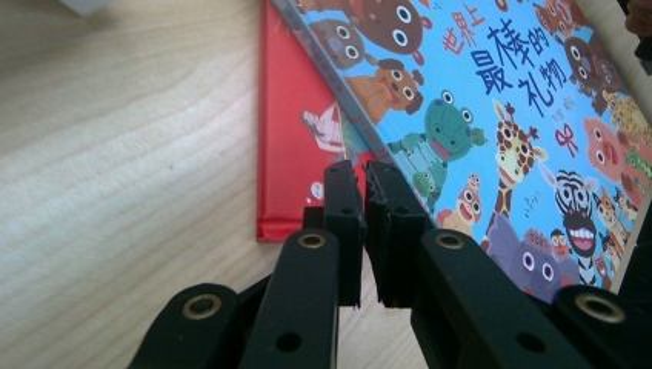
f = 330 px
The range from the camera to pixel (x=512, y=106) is 216 mm.
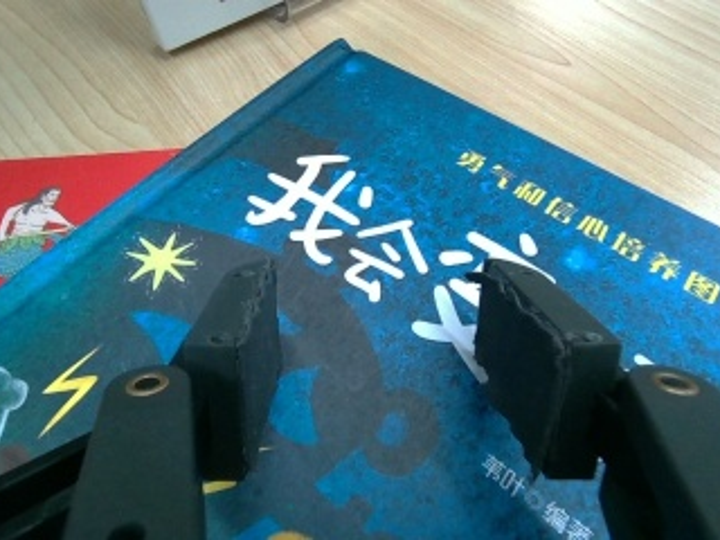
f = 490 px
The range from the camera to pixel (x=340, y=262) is 122 mm.
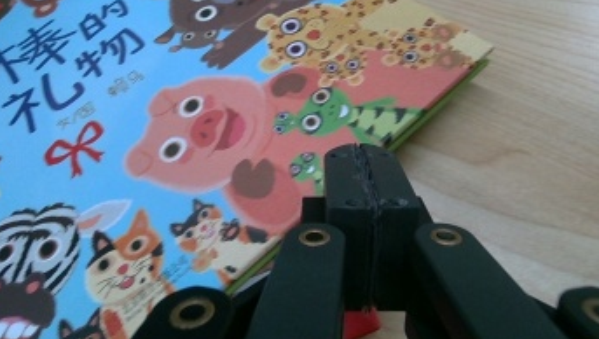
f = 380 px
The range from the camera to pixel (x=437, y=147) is 136 mm.
